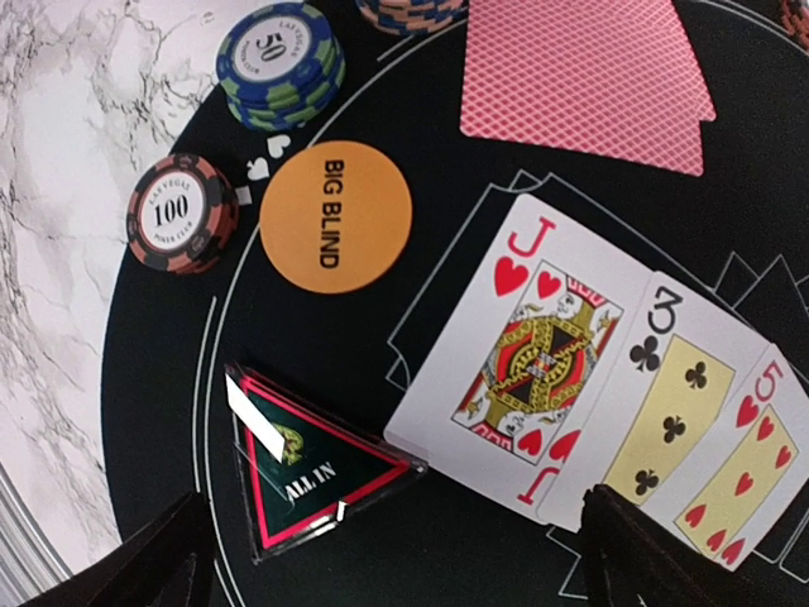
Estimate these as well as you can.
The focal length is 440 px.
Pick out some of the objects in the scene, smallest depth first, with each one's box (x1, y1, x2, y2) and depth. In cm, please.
- blue green poker chip: [216, 3, 336, 110], 12.0 cm
- black poker mat: [102, 0, 809, 607], 12.1 cm
- face-up playing card: [537, 273, 767, 531], 12.1 cm
- blue green poker chip: [230, 40, 343, 118], 12.4 cm
- face-up playing card: [386, 195, 651, 516], 12.7 cm
- black triangular all-in button: [226, 368, 427, 560], 12.7 cm
- black poker chip: [126, 153, 238, 273], 12.7 cm
- red patterned playing card: [461, 0, 715, 175], 12.8 cm
- orange round big blind button: [259, 142, 412, 293], 13.2 cm
- blue green poker chip: [228, 46, 346, 132], 13.2 cm

